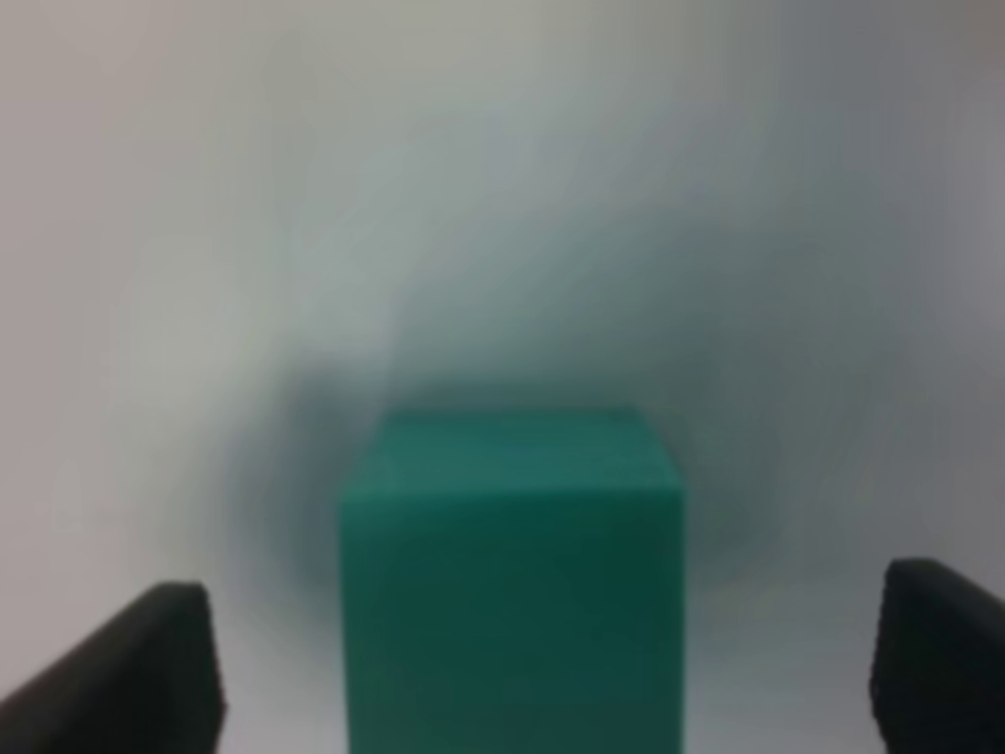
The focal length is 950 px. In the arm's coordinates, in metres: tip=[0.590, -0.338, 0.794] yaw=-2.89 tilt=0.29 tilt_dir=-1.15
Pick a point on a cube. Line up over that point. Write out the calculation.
Cube: pixel (512, 581)
Going straight down, the gripper lands at: (525, 616)
Gap right in the picture ≈ -0.002 m
Gap up in the picture ≈ 0.008 m
Picture right, in the arm's axes = (cos(yaw), sin(yaw)) = (cos(-2.89), sin(-2.89)) = (-0.969, -0.249)
Picture up, in the arm's axes = (-sin(yaw), cos(yaw)) = (0.249, -0.969)
Move = gap right × picture right + gap up × picture up = -0.002 × (-0.969, -0.249) + 0.008 × (0.249, -0.969) = (0.004, -0.007) m
Goal = tip + move = (0.590, -0.338) + (0.004, -0.007) = (0.594, -0.345) m
Length of the move = √(0.004² + (-0.007)²) = 0.008 m
Lined up before the move (within 0.02 m)? 0.008 < 0.02, so yes
